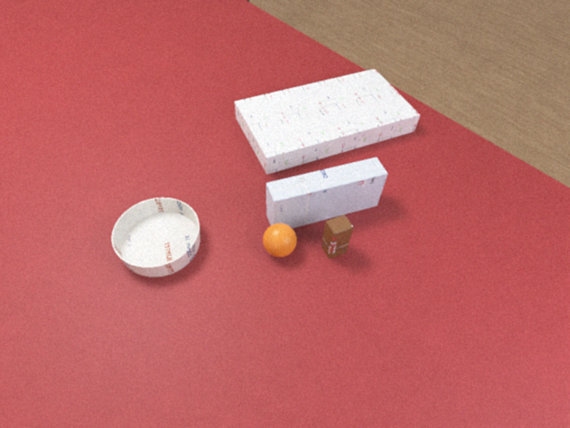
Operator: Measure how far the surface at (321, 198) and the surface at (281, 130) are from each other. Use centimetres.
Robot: Roughly 14.7 centimetres
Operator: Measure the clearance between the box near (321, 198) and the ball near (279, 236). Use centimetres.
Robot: Roughly 0.5 centimetres
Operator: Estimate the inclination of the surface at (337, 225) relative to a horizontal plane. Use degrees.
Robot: Roughly 0 degrees
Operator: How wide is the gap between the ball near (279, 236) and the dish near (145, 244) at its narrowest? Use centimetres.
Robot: Roughly 7.6 centimetres
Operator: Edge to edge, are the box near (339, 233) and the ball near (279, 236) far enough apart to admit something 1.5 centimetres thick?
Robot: Yep
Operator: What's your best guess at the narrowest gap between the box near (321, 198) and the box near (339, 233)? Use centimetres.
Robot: Roughly 3.5 centimetres
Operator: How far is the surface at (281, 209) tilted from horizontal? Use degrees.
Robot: Roughly 90 degrees
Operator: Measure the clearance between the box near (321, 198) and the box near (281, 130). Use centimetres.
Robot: Roughly 7.0 centimetres
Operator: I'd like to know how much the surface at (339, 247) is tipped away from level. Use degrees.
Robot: Roughly 90 degrees
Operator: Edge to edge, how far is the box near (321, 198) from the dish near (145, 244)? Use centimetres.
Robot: Roughly 8.6 centimetres
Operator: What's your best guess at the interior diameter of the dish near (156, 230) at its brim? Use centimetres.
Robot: Roughly 9.8 centimetres
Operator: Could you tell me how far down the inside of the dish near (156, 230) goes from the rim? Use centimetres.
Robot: Roughly 2.5 centimetres
